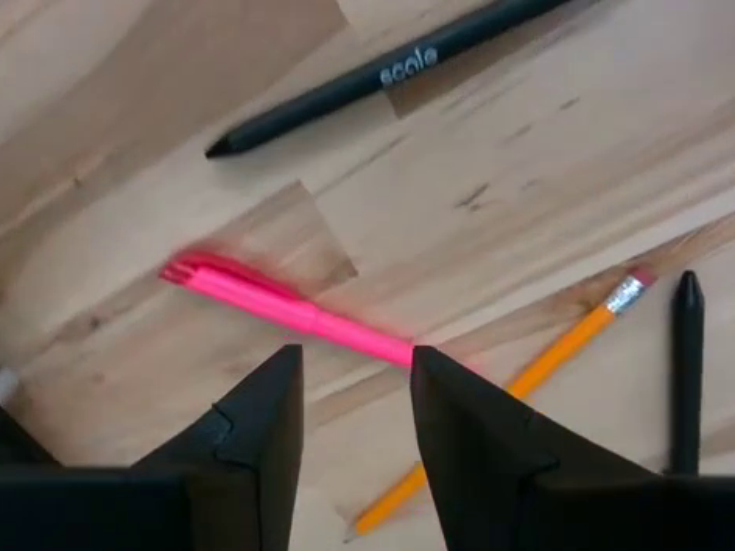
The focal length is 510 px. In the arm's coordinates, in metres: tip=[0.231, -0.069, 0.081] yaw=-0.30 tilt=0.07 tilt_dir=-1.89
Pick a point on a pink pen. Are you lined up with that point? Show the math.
Pink pen: pixel (282, 305)
Going straight down, the gripper lands at: (346, 240)
Error right in the picture ~ -0.024 m
Error up in the picture ~ -0.024 m
Picture right, in the arm's axes = (cos(yaw), sin(yaw)) = (cos(-0.30), sin(-0.30)) = (0.955, -0.296)
Picture up, in the arm's axes = (-sin(yaw), cos(yaw)) = (0.296, 0.955)
Move = error right * picture right + error up * picture up = -0.024 * (0.955, -0.296) + (-0.024) * (0.296, 0.955) = (-0.030, -0.016) m
Target = tip + move = (0.231, -0.069) + (-0.030, -0.016) = (0.201, -0.085) m
Distance to move = sqrt((-0.030)**2 + (-0.016)**2) = 0.034 m
Lined up (within 0.02 m)? 0.034 >= 0.02, so no
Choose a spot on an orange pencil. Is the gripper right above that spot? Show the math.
Orange pencil: pixel (562, 347)
Going straight down, the gripper lands at: (346, 240)
Error right in the picture ~ 0.087 m
Error up in the picture ~ -0.042 m
Picture right, in the arm's axes = (cos(yaw), sin(yaw)) = (cos(-0.30), sin(-0.30)) = (0.955, -0.296)
Picture up, in the arm's axes = (-sin(yaw), cos(yaw)) = (0.296, 0.955)
Move = error right * picture right + error up * picture up = 0.087 * (0.955, -0.296) + (-0.042) * (0.296, 0.955) = (0.071, -0.066) m
Target = tip + move = (0.231, -0.069) + (0.071, -0.066) = (0.302, -0.135) m
Distance to move = sqrt(0.071**2 + (-0.066)**2) = 0.097 m
Lined up (within 0.02 m)? 0.097 >= 0.02, so no
